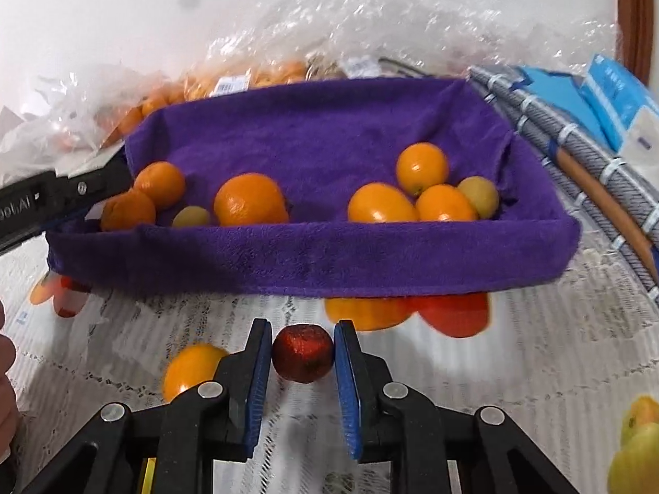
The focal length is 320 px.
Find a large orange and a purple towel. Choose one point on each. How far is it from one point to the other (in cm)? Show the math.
Large orange: pixel (251, 197), depth ≈ 15.8 cm
Purple towel: pixel (329, 138), depth ≈ 26.0 cm
Gap in the image plane ≈ 8.3 cm
Depth gap = 26.0 - 15.8 = 10.2 cm
Straight-line distance = √(gap in the image plane² + depth gap²) = √(8.3² + 10.2²) = 13.2 cm
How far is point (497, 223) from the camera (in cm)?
12.4
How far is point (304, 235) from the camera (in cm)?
14.0
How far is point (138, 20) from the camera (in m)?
0.369
